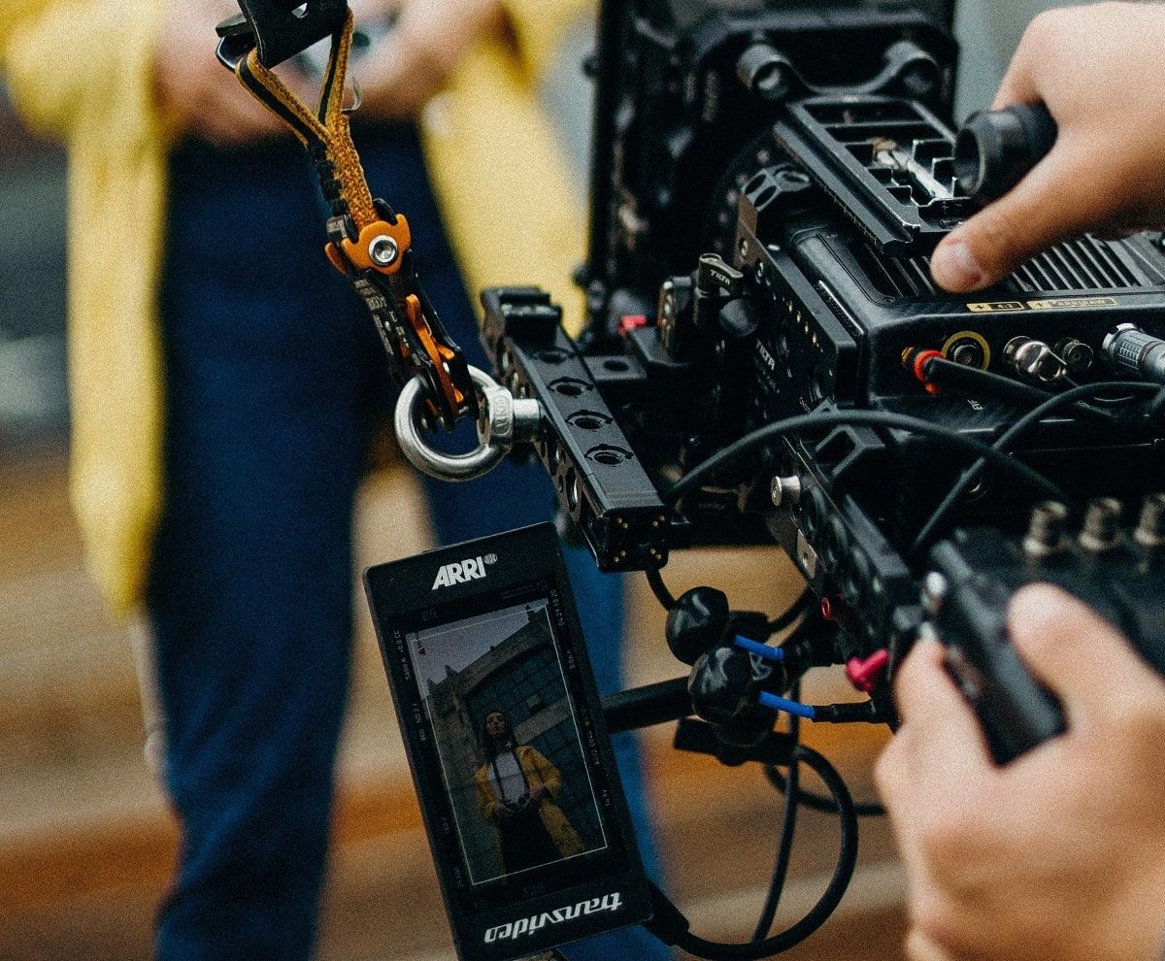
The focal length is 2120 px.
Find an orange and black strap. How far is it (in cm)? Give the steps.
Position in the image: (368, 231)
Edge pixels: (256, 49), (455, 419)
Span in the image = √((455 − 256)² + (419 − 49)²) = 420 px
True span ≈ 15.0 cm
Distance from the camera = focal length × true span ÷ span in the image = 2120 × 15.0 ÷ 420 = 75.7 cm
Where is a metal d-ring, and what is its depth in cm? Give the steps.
Position in the image: (490, 430)
Edge pixels: (400, 442), (541, 417)
Span in the image = √((541 − 400)² + (442 − 417)²) = 143 px
True span ≈ 5.3 cm
Distance from the camera = focal length × true span ÷ span in the image = 2120 × 5.3 ÷ 143 = 78.6 cm
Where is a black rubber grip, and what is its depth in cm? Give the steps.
Position in the image: (1001, 148)
Edge pixels: (959, 184), (1048, 110)
Span in the image = √((1048 − 959)² + (184 − 110)²) = 116 px
True span ≈ 4.0 cm
Distance from the camera = focal length × true span ÷ span in the image = 2120 × 4.0 ÷ 116 = 73.1 cm
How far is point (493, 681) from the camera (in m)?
0.76
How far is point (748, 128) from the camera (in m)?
0.94
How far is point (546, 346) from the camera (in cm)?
86.0
